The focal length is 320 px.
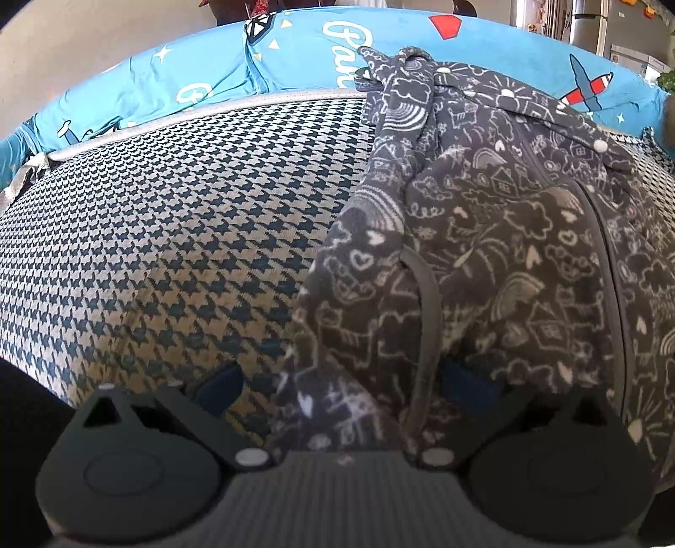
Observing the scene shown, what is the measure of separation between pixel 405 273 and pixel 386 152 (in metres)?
0.137

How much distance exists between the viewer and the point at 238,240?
232 mm

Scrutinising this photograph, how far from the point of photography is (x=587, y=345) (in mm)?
133

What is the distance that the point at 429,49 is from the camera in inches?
15.53

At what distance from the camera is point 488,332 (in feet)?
0.459

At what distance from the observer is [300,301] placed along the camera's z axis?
6.07 inches

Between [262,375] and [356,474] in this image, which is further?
[262,375]

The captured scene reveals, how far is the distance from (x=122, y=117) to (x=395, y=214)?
2.084 ft

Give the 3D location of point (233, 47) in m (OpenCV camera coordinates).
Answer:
(-0.192, -0.424, 0.401)

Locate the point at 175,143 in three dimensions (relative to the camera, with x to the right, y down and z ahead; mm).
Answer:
(-252, -221, 384)

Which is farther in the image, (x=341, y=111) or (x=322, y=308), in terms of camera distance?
(x=341, y=111)

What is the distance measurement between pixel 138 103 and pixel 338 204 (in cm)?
53.9

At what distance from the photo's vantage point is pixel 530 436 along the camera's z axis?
0.189 feet

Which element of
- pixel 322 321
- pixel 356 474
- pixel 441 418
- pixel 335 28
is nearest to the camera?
pixel 356 474

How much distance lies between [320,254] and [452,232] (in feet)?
0.289

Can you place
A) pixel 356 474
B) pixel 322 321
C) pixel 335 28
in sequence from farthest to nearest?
pixel 335 28 > pixel 322 321 > pixel 356 474

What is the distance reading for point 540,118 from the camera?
0.795 ft

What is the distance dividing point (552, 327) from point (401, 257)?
0.092m

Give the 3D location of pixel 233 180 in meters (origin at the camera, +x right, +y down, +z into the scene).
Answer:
(-0.114, -0.114, 0.297)

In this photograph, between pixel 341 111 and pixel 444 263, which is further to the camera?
pixel 341 111

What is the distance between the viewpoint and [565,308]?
14.6 cm

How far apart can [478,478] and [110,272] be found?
0.292 meters

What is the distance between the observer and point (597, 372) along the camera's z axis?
0.125 metres
